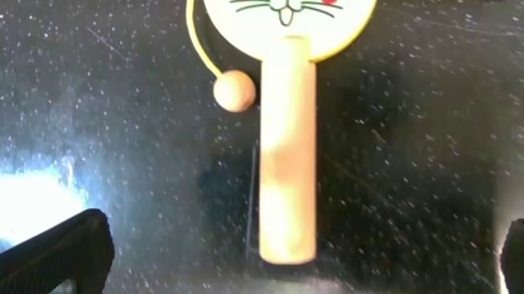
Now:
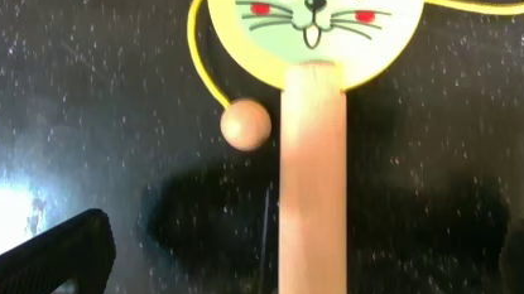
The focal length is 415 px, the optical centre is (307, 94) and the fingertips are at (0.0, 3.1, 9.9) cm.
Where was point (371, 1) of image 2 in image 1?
out of view
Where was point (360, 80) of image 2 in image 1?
[326, 52]
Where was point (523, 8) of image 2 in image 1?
out of view
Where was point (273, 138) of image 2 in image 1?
[257, 102]
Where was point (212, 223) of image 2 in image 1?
[209, 175]
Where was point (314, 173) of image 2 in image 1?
[287, 129]
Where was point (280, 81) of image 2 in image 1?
[260, 54]
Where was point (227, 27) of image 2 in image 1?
[218, 11]
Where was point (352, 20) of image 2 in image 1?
[319, 2]
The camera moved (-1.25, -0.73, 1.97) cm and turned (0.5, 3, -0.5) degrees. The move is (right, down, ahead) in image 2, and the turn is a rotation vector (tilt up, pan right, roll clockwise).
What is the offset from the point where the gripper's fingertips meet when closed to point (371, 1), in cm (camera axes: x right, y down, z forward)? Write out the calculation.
Same point in image 1: out of view, so can't triangulate
Depth by eye ≈ 9.4 cm
Right of the camera = (x − centre x) × depth ÷ focal length = (371 − 307) × 9.4 ÷ 415 = 1.4 cm
Down from the camera = (y − centre y) × depth ÷ focal length = (1 − 94) × 9.4 ÷ 415 = -2.1 cm
Offset = (right, down, depth) − fingertips = (1.4, -2.1, 9.4) − (0.0, 3.1, 9.9) = (1.4, -5.2, -0.5) cm
Between the fingers? no
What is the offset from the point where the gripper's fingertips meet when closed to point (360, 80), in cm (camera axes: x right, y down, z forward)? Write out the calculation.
Same point in image 1: (326, 52)
Lens distortion: small
With the camera's turn undone = (326, 52) rotated by (-0.5, -3, 0.5) degrees = (305, 56)
Parallax in x = 305 − 360 = -55 px
Pixels from centre = 305 − 307 = -2 px
Depth = (focal length × move right − pixels from centre × move ahead) ÷ parallax = (415 × (-1.25) − (-2) × 1.97) ÷ (-55) = (-518.75 − (-3.94)) ÷ (-55) = -514.81 ÷ (-55) = 9.4 cm
Right of the camera = (x − centre x) × depth ÷ focal length = (360 − 307) × 9.4 ÷ 415 = 1.2 cm
Down from the camera = (y − centre y) × depth ÷ focal length = (80 − 94) × 9.4 ÷ 415 = -0.3 cm
Offset = (right, down, depth) − fingertips = (1.2, -0.3, 9.4) − (0.0, 3.1, 9.9) = (1.2, -3.4, -0.5) cm
Between the fingers? no
